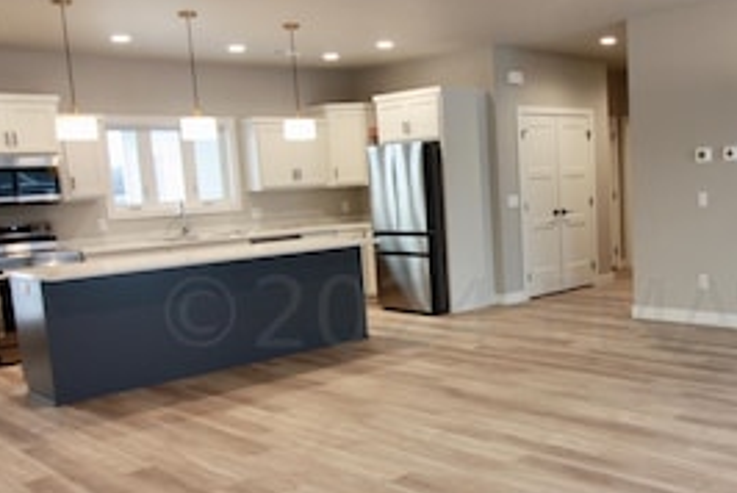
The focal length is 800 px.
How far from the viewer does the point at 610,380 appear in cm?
532

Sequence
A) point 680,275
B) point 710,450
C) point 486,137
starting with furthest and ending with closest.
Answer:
point 486,137 → point 680,275 → point 710,450

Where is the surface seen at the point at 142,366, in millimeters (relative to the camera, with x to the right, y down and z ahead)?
(-1631, 933, 6401)

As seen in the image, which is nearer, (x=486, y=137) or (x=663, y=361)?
(x=663, y=361)

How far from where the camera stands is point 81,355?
613cm

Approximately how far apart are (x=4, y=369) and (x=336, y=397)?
3495 mm

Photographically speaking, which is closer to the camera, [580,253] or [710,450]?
[710,450]

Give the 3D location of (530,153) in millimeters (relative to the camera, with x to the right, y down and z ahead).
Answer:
(1877, -1038, 8962)

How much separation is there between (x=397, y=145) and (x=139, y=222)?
2.86m

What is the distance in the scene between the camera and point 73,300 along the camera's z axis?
20.0 ft

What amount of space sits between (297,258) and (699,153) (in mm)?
3679

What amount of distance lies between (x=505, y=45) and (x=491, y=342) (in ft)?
11.4

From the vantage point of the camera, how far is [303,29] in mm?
7620

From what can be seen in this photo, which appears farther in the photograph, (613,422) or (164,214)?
(164,214)

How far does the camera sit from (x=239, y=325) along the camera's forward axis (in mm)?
6866

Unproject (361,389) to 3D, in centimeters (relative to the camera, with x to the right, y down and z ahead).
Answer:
(-1, 103, 577)

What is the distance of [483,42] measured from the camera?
854 cm

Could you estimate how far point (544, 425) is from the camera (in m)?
4.52

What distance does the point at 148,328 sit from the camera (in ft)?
21.1

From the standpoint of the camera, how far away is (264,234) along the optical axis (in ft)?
32.0

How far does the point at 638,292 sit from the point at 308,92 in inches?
203

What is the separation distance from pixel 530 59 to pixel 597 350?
404 cm

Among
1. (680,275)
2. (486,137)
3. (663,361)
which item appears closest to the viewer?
(663,361)
